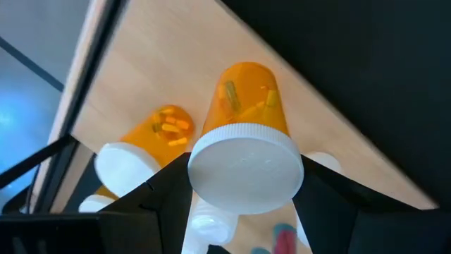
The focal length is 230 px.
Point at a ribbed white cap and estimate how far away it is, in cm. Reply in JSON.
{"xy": [246, 168], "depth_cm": 8.3}
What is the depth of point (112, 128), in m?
0.22
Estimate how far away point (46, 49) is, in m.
1.11
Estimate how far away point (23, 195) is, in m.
0.45
